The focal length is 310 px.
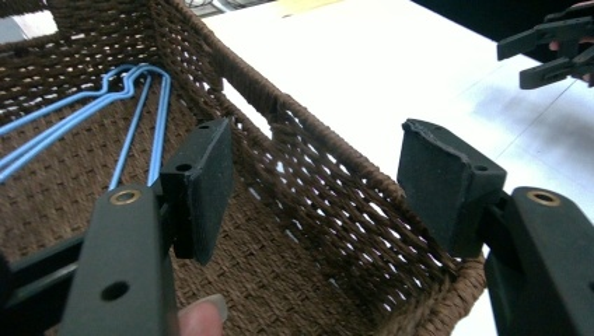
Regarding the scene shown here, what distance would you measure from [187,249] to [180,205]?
14 millimetres

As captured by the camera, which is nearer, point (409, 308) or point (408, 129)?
point (408, 129)

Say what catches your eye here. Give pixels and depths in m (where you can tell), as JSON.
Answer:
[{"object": "basket", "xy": [308, 129], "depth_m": 0.192}, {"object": "hangers", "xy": [137, 107]}]

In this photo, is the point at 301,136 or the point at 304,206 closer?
the point at 301,136

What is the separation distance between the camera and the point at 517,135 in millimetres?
386

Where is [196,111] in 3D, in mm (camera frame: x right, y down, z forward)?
(-107, -61, 323)

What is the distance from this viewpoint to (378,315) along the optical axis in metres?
0.211

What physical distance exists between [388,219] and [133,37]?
0.332 meters

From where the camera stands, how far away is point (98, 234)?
63 mm

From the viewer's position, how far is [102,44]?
318 mm

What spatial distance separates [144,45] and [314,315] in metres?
0.334

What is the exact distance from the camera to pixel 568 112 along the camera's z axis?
430 millimetres

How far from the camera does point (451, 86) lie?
44.1 centimetres

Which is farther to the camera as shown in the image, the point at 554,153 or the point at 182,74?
the point at 554,153

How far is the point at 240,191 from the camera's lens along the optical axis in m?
0.280

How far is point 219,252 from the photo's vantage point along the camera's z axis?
241 mm

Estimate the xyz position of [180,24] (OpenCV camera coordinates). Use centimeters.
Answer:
(-10.9, -13.3, 28.0)

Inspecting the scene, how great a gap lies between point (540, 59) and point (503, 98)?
0.203 m
